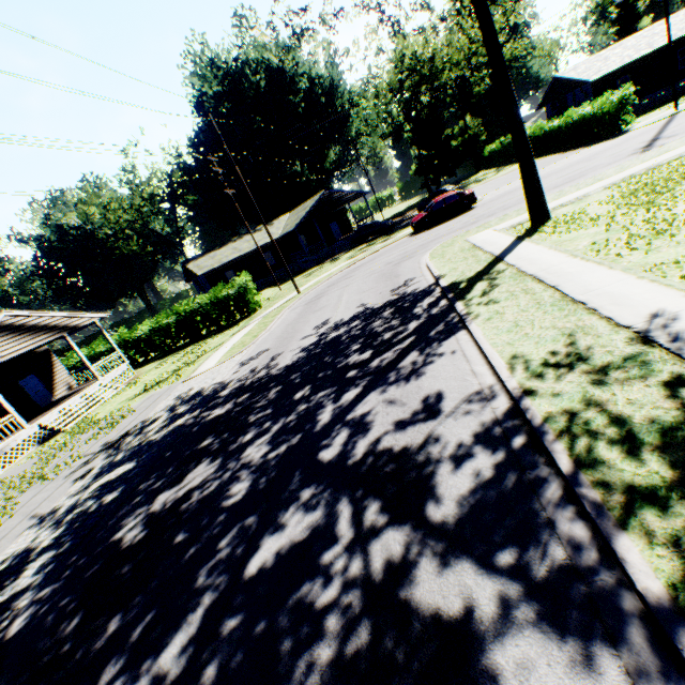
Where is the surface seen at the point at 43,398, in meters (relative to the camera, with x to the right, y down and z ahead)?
(-20.24, 3.80, 23.17)

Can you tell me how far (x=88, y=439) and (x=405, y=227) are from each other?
1156 inches

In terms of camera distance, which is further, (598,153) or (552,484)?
(598,153)

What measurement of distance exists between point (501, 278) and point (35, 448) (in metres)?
22.8

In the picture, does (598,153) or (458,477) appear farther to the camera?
(598,153)

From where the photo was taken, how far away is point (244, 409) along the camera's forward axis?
9953 mm

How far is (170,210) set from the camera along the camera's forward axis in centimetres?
5450

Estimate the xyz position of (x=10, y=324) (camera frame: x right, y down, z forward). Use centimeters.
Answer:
(-1783, -95, 1838)

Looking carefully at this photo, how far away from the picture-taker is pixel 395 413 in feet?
21.4

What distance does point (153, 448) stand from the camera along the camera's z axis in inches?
401

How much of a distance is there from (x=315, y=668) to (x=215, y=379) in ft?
39.2

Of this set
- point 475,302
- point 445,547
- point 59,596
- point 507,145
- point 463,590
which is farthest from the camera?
point 507,145

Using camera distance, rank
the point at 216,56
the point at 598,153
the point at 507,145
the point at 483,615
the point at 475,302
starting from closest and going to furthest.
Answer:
the point at 483,615, the point at 475,302, the point at 598,153, the point at 216,56, the point at 507,145

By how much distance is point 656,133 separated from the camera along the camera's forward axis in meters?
19.9

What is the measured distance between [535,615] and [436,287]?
10.5m

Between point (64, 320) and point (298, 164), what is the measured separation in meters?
38.7

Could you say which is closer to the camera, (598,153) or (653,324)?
(653,324)

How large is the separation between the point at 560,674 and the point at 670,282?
6.71m

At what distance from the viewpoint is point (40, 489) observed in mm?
11578

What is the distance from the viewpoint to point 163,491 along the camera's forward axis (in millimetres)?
7715

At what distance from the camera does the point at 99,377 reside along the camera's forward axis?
22.0 meters

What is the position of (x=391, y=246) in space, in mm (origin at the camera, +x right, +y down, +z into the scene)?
(3679, -7237, 25875)

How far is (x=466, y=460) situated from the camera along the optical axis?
480 cm
